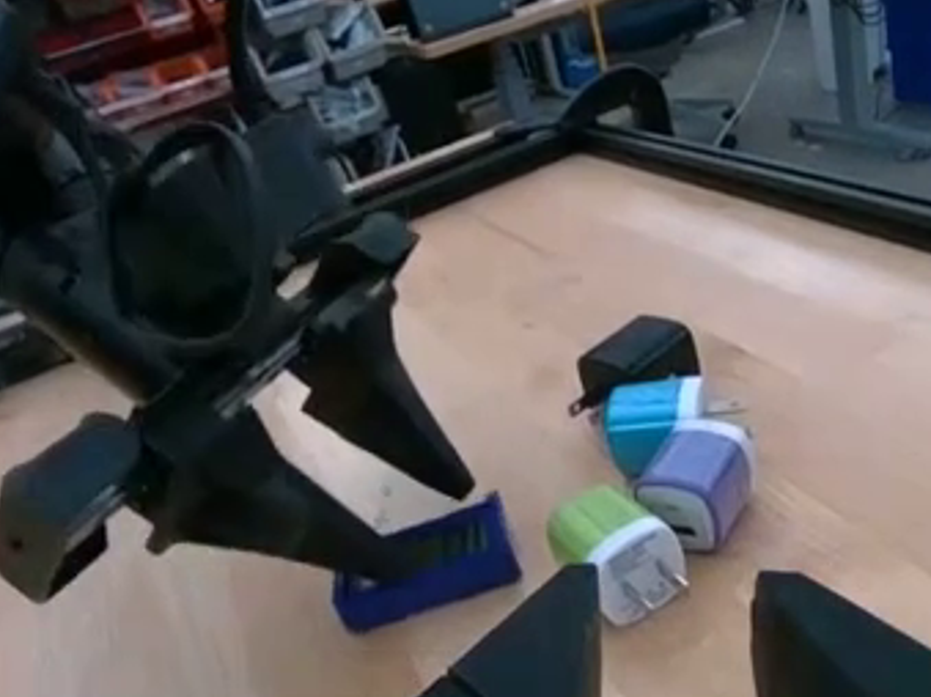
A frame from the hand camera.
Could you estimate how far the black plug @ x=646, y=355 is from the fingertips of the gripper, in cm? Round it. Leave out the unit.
25

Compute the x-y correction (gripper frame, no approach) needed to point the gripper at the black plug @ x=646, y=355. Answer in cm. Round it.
right: 1 / down: 3

